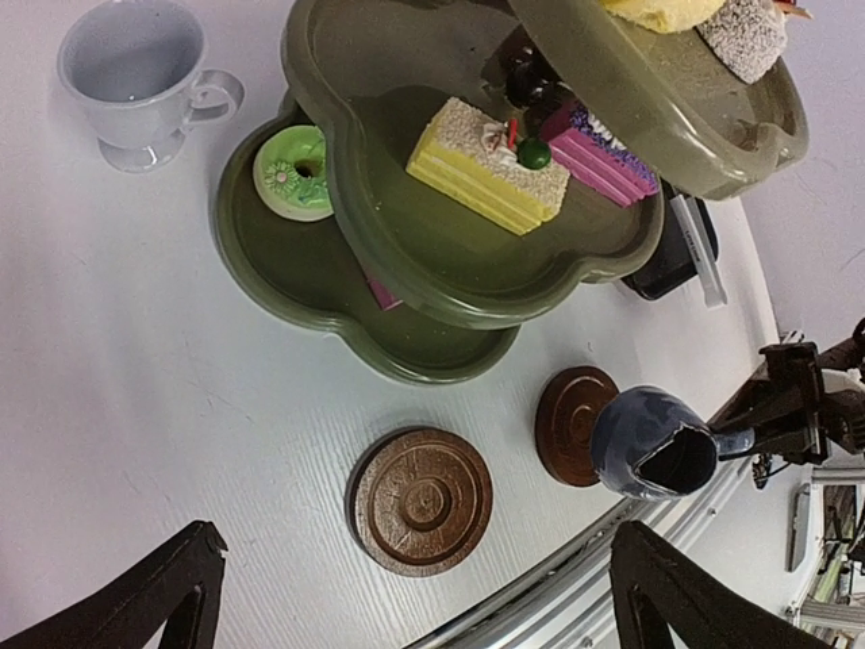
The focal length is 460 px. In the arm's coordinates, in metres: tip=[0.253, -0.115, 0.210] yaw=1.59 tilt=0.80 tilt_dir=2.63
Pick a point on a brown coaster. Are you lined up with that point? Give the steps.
Brown coaster: at (419, 503)
Spot straight below the gripper: (270, 463)
Offset right in the image ≈ 0.103 m
Offset up in the image ≈ -0.029 m
Image right, in the arm's axes = (cos(yaw), sin(yaw)) = (cos(1.59), sin(1.59)) = (-0.019, 1.000)
Image up, in the arm's axes = (-sin(yaw), cos(yaw)) = (-1.000, -0.019)
Move = offset right · image right + offset up · image up = 0.103 · (-0.019, 1.000) + (-0.029) · (-1.000, -0.019) = (0.027, 0.104) m
New position = tip + move = (0.253, -0.115) + (0.027, 0.104) = (0.280, -0.011) m
Distance to move = √(0.027² + 0.104²) = 0.107 m
Lined up (within 0.02 m)? 0.107 ≥ 0.02, so no
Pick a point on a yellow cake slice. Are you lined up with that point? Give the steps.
Yellow cake slice: at (484, 179)
Spot straight below the gripper: (270, 463)
Offset right in the image ≈ 0.055 m
Offset up in the image ≈ 0.129 m
Image right, in the arm's axes = (cos(yaw), sin(yaw)) = (cos(1.59), sin(1.59)) = (-0.019, 1.000)
Image up, in the arm's axes = (-sin(yaw), cos(yaw)) = (-1.000, -0.019)
Move = offset right · image right + offset up · image up = 0.055 · (-0.019, 1.000) + 0.129 · (-1.000, -0.019) = (-0.130, 0.053) m
New position = tip + move = (0.253, -0.115) + (-0.130, 0.053) = (0.123, -0.062) m
Distance to move = √((-0.130)² + 0.053²) = 0.140 m
Lined up (within 0.02 m)? 0.140 ≥ 0.02, so no
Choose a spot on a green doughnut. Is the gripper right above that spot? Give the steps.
Green doughnut: at (289, 169)
Spot straight below the gripper: (270, 463)
Offset right in the image ≈ -0.006 m, ignoring height (the point only appears right of the landing spot because of the viewpoint)
Offset up in the image ≈ 0.183 m
Image right, in the arm's axes = (cos(yaw), sin(yaw)) = (cos(1.59), sin(1.59)) = (-0.019, 1.000)
Image up, in the arm's axes = (-sin(yaw), cos(yaw)) = (-1.000, -0.019)
Move = offset right · image right + offset up · image up = -0.006 · (-0.019, 1.000) + 0.183 · (-1.000, -0.019) = (-0.183, -0.009) m
New position = tip + move = (0.253, -0.115) + (-0.183, -0.009) = (0.070, -0.124) m
Distance to move = √((-0.183)² + (-0.009)²) = 0.183 m
Lined up (within 0.02 m)? 0.183 ≥ 0.02, so no
